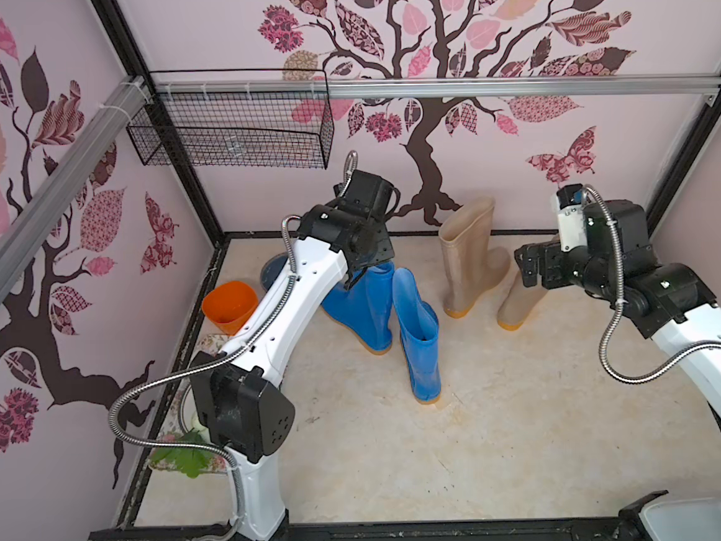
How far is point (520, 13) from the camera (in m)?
0.85
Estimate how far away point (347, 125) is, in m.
1.03
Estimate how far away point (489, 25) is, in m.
0.87
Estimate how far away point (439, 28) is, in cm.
87.3
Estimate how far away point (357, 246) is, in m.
0.59
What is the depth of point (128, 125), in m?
0.83
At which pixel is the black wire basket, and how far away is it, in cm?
(200, 117), 96.6 cm
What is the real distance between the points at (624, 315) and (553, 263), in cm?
15.6
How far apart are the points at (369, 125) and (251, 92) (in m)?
0.26
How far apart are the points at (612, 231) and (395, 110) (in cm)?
63.6
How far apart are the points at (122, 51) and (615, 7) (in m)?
0.93
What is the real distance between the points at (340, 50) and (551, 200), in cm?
54.1
